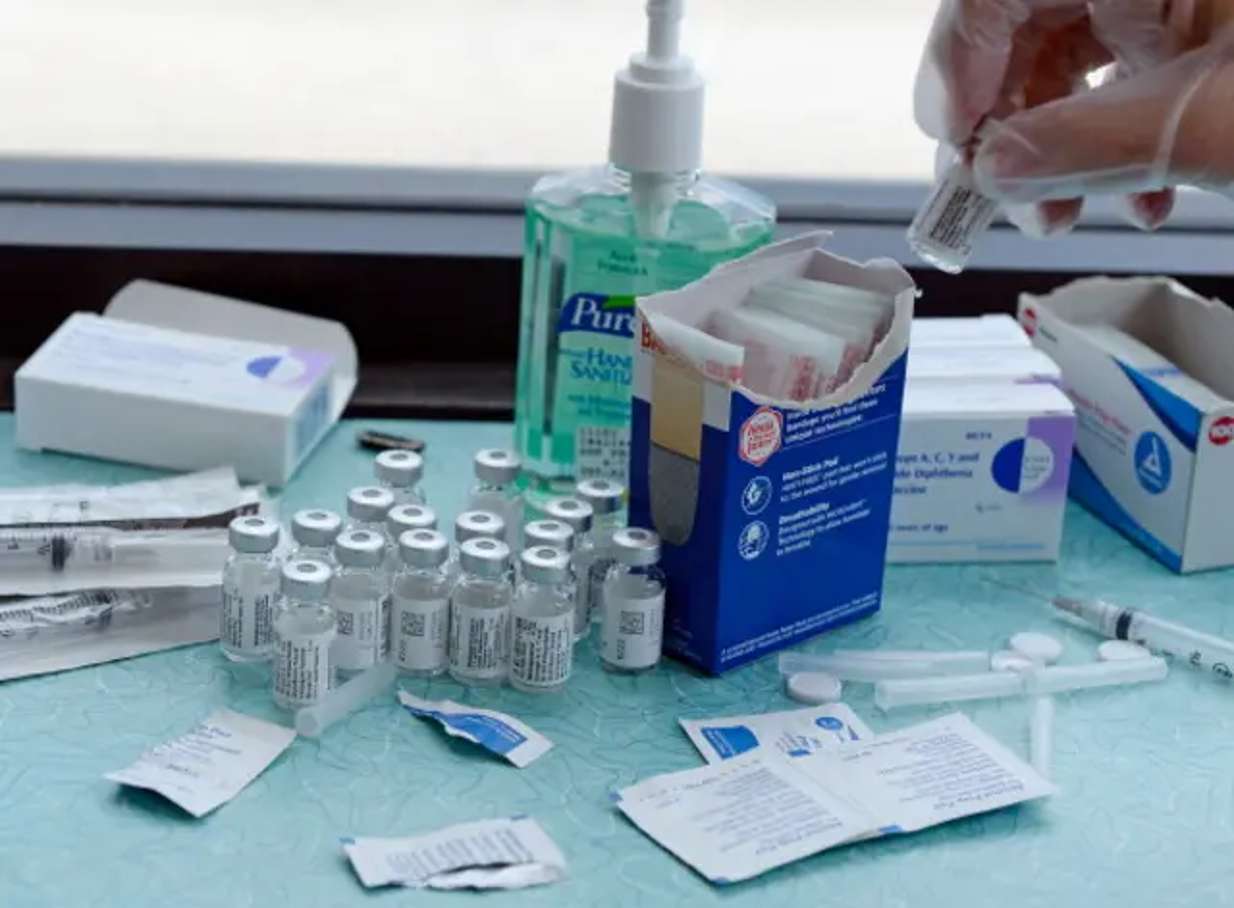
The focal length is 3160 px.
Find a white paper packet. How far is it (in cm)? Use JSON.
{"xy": [828, 799], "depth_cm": 74.0}
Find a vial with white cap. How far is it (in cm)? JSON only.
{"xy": [600, 536], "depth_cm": 81.3}
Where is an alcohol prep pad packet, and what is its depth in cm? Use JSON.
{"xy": [776, 731], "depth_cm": 77.0}
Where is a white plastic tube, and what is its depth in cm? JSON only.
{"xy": [1017, 681], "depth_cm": 80.0}
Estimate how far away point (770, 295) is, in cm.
81.2
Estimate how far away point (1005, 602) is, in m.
0.849
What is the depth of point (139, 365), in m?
0.899
